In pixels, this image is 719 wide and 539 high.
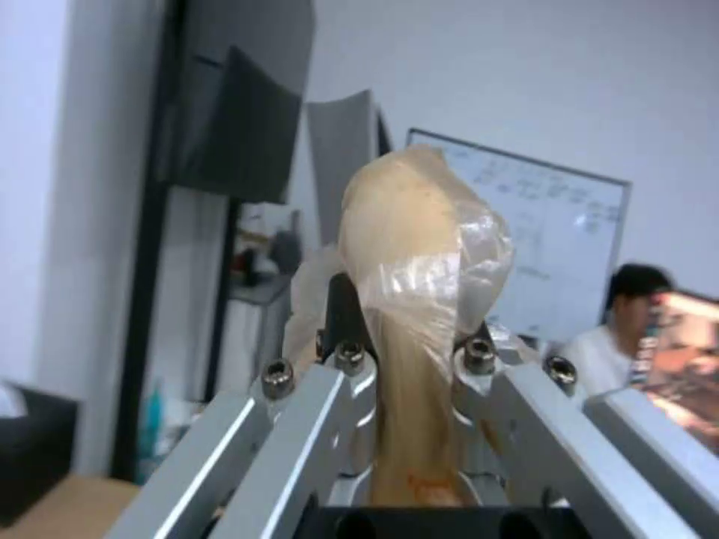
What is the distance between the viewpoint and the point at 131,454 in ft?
2.666

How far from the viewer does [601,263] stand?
270.4 centimetres

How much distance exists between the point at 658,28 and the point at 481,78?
123.5cm

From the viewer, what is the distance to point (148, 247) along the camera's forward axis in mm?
752

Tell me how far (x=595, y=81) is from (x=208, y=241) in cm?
274.2

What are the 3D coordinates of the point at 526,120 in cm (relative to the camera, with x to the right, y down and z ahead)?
(120.8, -81.1, 263.5)

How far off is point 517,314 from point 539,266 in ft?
1.031

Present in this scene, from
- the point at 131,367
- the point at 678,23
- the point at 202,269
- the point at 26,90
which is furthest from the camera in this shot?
the point at 678,23

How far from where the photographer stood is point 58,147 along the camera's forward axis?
0.613 metres

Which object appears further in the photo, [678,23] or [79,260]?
[678,23]

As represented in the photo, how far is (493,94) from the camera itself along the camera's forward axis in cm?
263.1

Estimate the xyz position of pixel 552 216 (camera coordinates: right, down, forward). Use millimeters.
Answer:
(1415, -294, 2678)

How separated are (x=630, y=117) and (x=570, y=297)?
1049 mm

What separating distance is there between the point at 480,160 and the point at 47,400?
2.581 m

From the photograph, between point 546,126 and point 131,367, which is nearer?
point 131,367

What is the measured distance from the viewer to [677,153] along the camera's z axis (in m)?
2.587

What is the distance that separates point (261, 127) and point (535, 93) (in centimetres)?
229.7

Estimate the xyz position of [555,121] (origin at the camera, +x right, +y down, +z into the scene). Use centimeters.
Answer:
(141.0, -80.5, 262.4)

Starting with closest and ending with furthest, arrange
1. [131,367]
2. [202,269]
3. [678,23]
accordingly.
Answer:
1. [131,367]
2. [202,269]
3. [678,23]

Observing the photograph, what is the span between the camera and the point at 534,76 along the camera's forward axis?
2603mm

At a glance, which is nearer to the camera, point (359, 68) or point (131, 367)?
point (131, 367)

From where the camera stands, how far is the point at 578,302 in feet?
8.997

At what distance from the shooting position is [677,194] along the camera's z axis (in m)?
2.606
